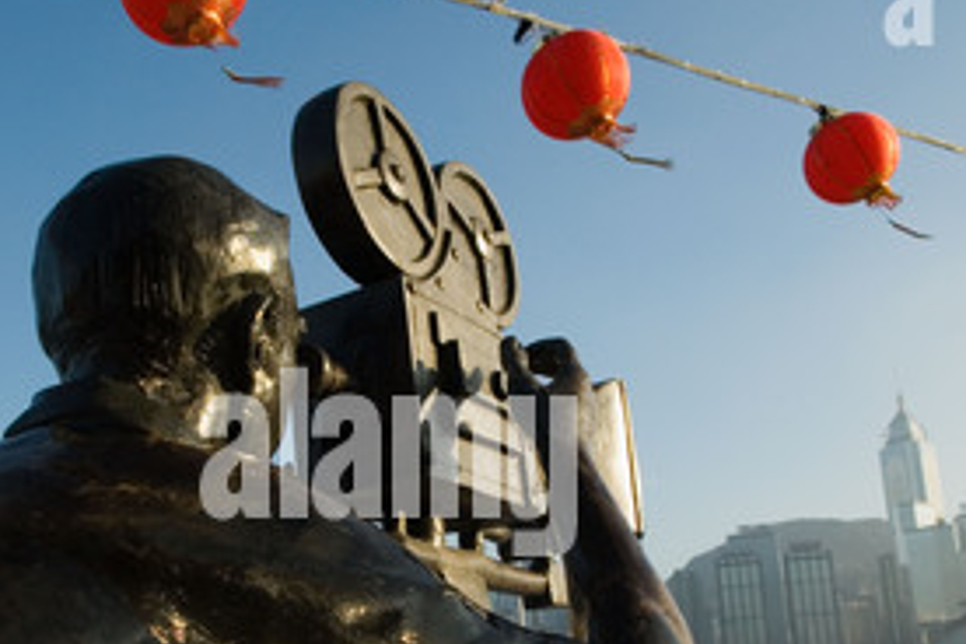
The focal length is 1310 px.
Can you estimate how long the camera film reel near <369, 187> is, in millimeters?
270 millimeters
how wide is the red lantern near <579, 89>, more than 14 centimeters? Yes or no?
yes
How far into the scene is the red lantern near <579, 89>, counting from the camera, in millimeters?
3376 millimeters
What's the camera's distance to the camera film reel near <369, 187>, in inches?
68.3 inches
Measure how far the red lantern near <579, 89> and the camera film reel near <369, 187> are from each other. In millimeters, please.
1839 millimeters
